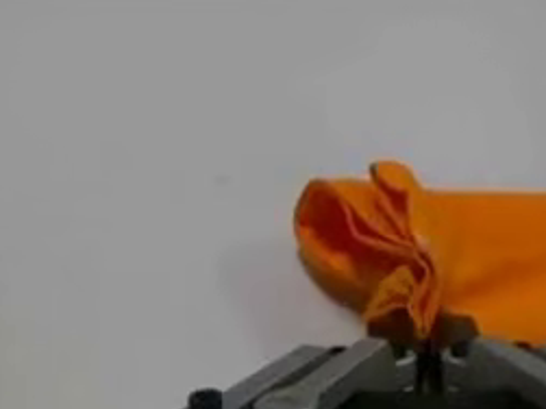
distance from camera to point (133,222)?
26.8 cm.
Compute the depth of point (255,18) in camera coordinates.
39.4 cm.
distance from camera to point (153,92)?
33.4 cm.
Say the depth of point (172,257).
25.6 cm.
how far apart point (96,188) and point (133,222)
2.5 cm.
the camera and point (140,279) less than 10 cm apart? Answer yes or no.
No.
